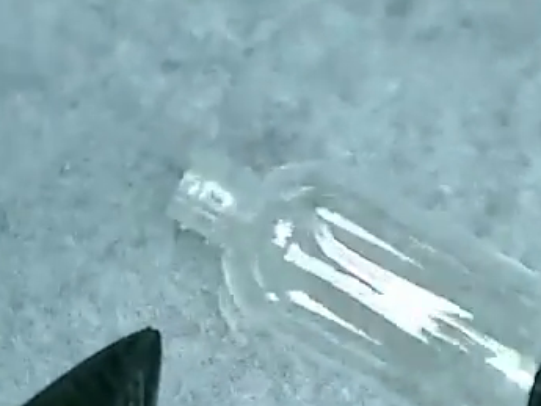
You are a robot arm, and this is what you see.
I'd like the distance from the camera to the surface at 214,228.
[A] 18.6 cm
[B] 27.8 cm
A
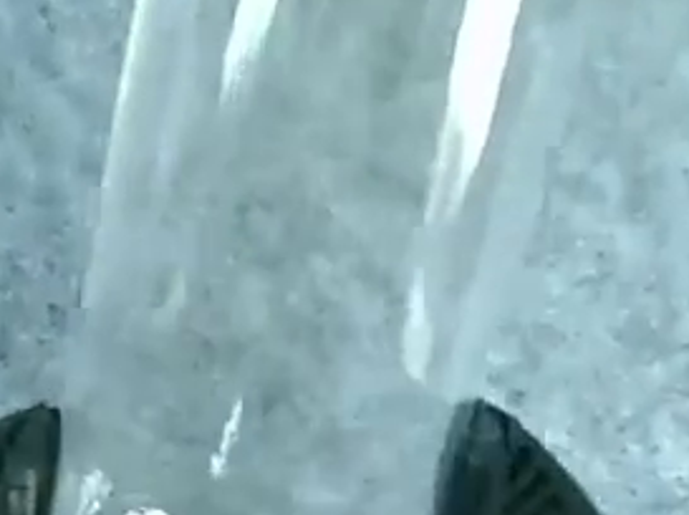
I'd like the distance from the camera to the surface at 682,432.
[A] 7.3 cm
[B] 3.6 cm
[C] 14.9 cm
C
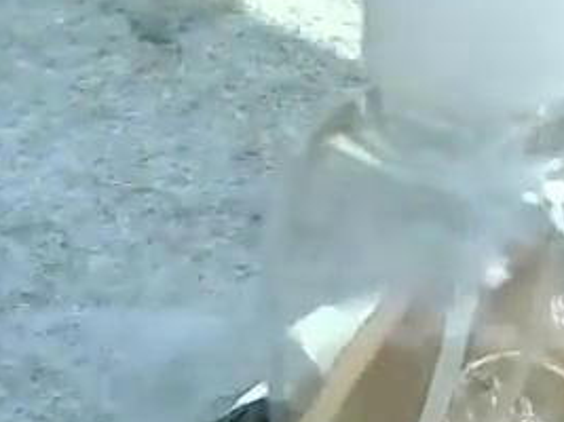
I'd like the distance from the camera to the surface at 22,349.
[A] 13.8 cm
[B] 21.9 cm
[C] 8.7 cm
B
